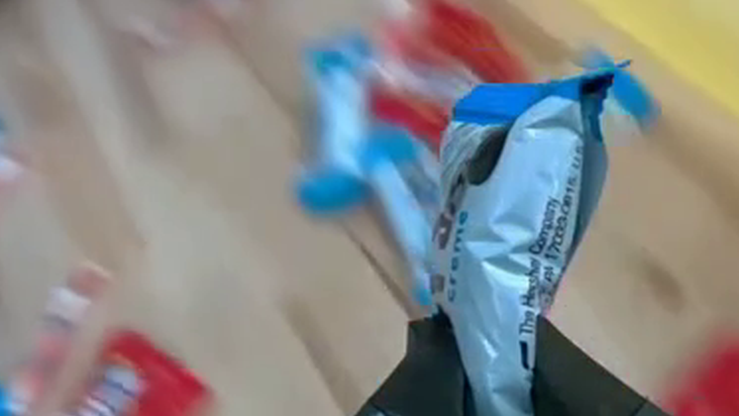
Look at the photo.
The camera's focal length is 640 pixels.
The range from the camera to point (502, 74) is 0.292 m.
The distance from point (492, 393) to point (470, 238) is 0.021 m.
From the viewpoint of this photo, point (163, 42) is 0.425 m away.
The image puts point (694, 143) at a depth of 0.247 m.
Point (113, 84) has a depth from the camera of 0.425 m.
